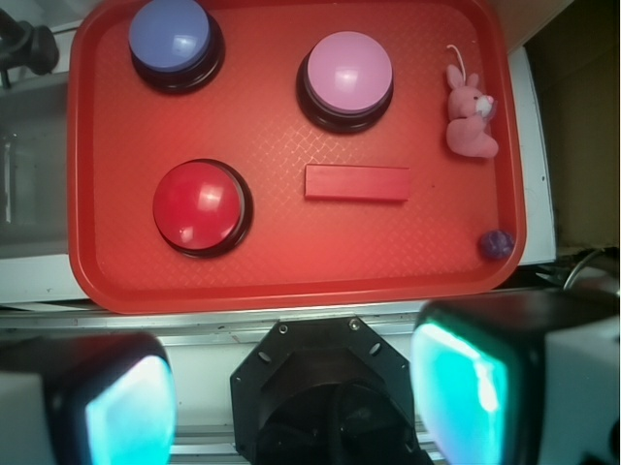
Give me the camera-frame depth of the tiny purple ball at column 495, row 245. The depth of the tiny purple ball at column 495, row 245 is 0.276 meters.
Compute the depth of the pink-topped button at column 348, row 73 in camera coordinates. The camera's distance to the pink-topped button at column 348, row 73 comes out to 0.254 meters.
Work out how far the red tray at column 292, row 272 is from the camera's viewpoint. The estimated depth of the red tray at column 292, row 272 from the camera is 0.286 meters.
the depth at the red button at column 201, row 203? The scene depth at the red button at column 201, row 203 is 0.251 meters.
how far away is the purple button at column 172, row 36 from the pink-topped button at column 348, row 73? The 3D distance between the pink-topped button at column 348, row 73 and the purple button at column 172, row 36 comes to 0.154 meters.
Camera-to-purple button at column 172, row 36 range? The distance between the lens and the purple button at column 172, row 36 is 0.263 meters.
